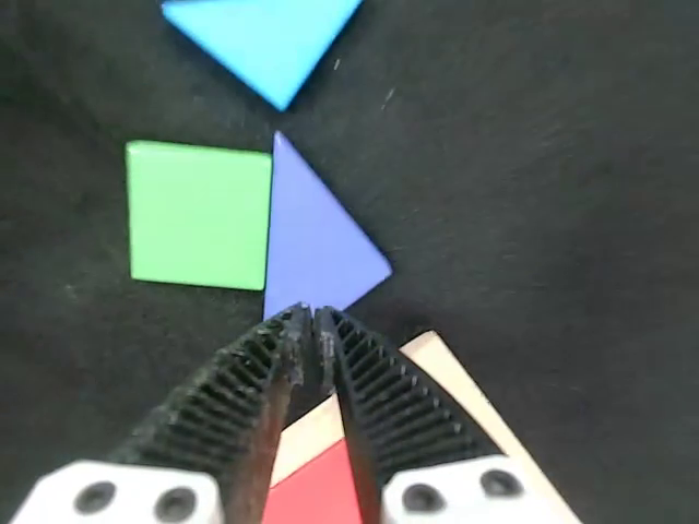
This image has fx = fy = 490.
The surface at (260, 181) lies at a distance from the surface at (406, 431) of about 0.076 meters.
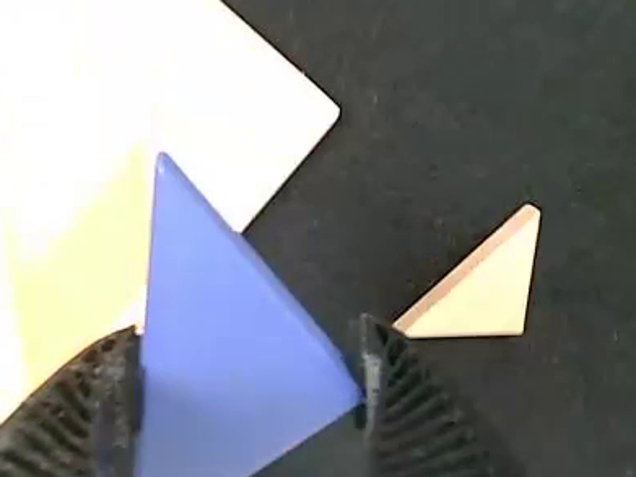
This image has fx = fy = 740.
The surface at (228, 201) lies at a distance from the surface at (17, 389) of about 0.078 meters.
